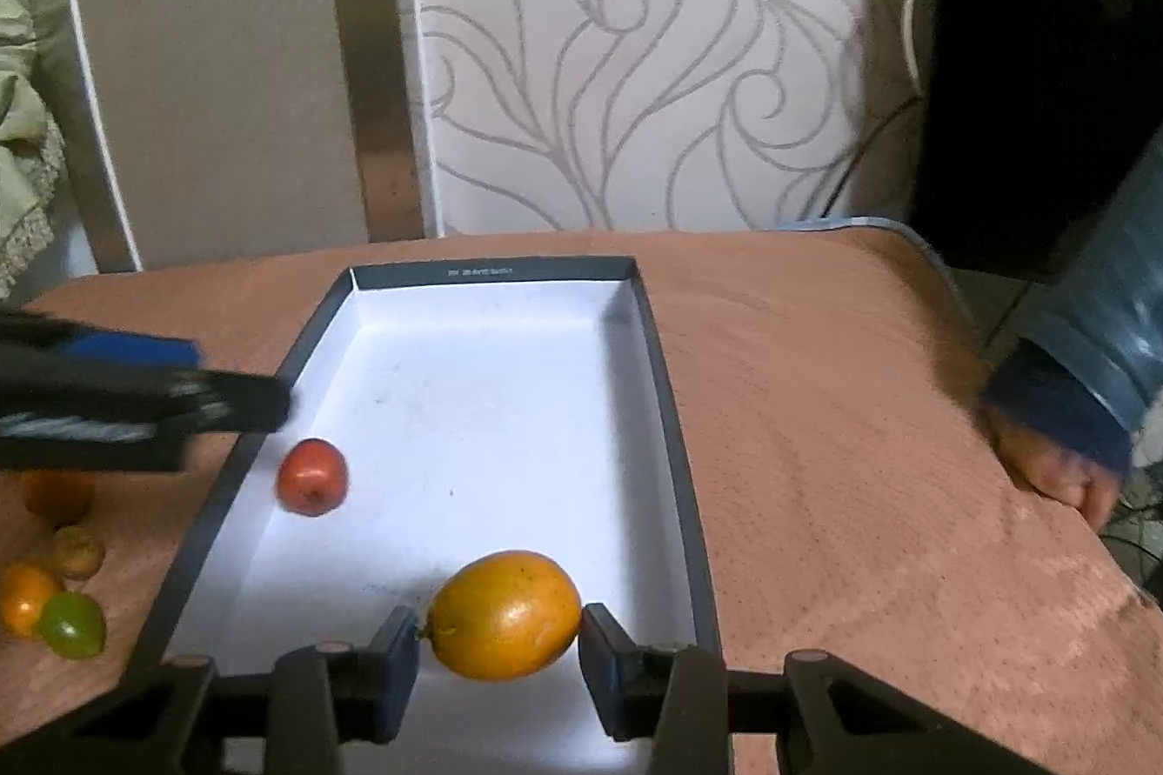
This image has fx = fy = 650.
Question: Suppose the frame were flipped horizontally; would the yellow-orange fruit @ (x=503, y=614) then be rightward of the small red fruit @ (x=312, y=475)?
Answer: No.

Question: A curtain drawn sideways across the camera's view hides the small red fruit @ (x=312, y=475) sooner than the yellow-orange fruit @ (x=503, y=614). Was it drawn from the left or right?
Answer: Left.

Question: Would a camera move just long enough to touch the yellow-orange fruit @ (x=503, y=614) be too short to touch the small red fruit @ (x=312, y=475)?
Answer: Yes.

Question: If a function returns true when its first argument is farther from the camera, does `check(the small red fruit @ (x=312, y=475), the yellow-orange fruit @ (x=503, y=614))` return true?
Answer: Yes.

